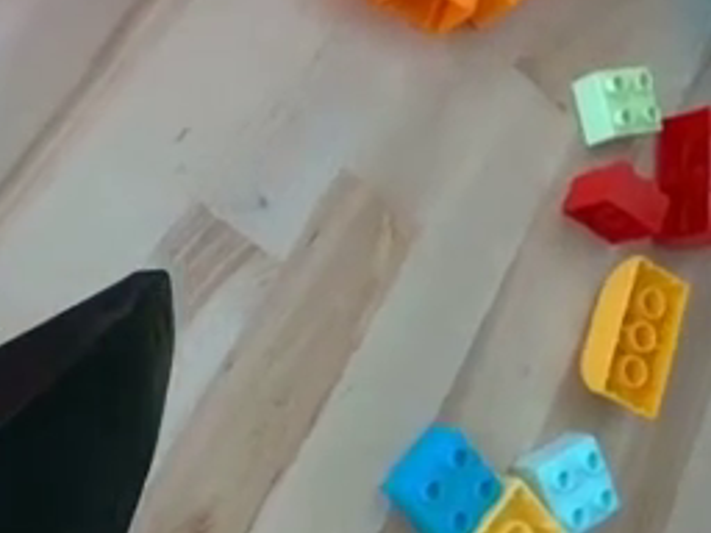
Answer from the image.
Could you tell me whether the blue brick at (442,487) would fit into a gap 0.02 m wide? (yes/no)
no
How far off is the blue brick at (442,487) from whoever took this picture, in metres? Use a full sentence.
Relative to the camera, the blue brick at (442,487) sits at a depth of 0.333 m.
